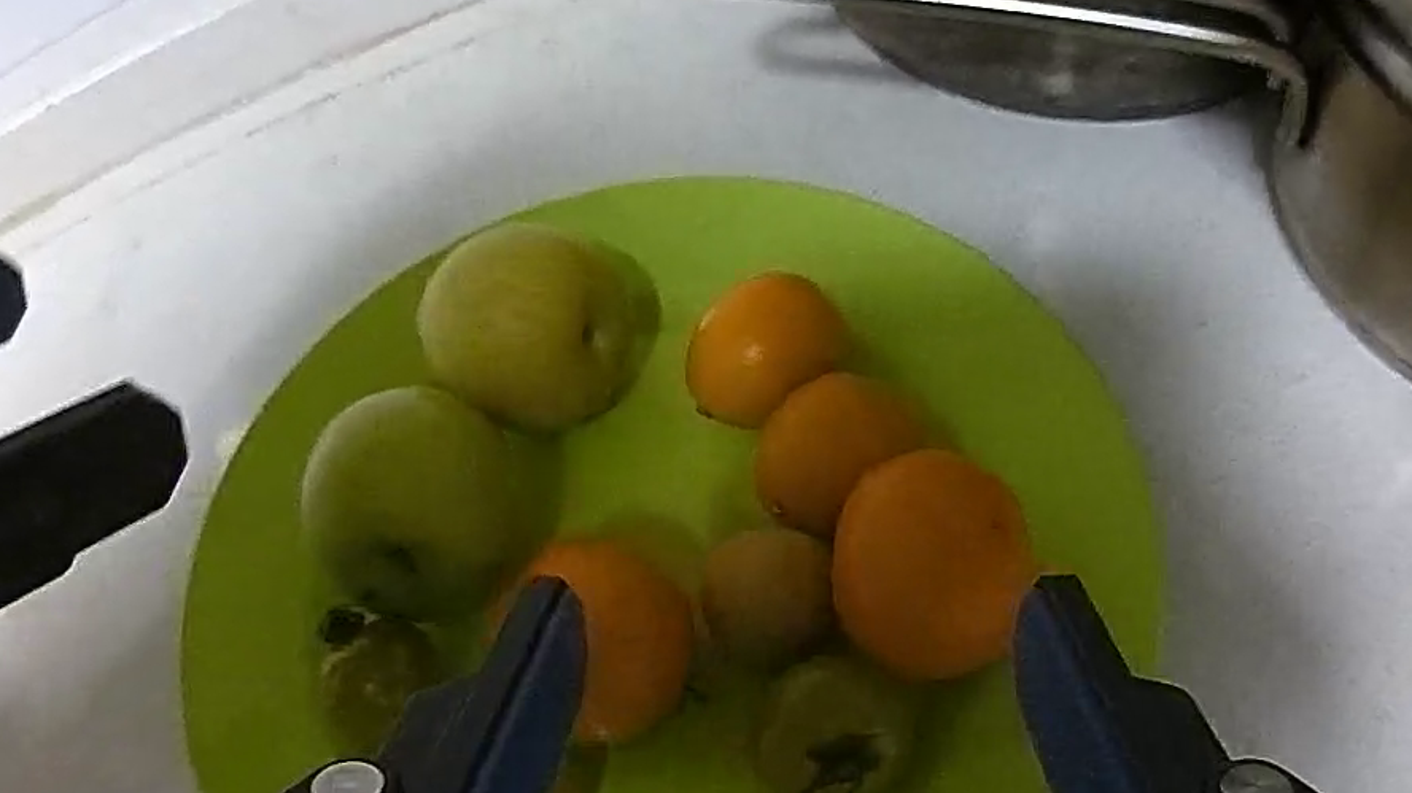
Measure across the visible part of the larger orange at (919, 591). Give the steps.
Real size ≈ 4.1 cm
Opposite edges: (890, 670), (970, 459)
Apparent size = √((970 − 890)² + (670 − 459)²) = 226 px
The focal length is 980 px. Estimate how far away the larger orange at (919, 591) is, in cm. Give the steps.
Depth = focal length × real size / apparent size = 980 × 4.1 / 226 = 17.8 cm
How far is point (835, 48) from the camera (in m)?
0.336
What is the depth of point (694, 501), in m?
0.220
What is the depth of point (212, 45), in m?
0.341
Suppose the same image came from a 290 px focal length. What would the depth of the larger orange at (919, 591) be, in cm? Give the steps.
Depth = focal length × real size / apparent size = 290 × 4.1 / 226 = 5.3 cm
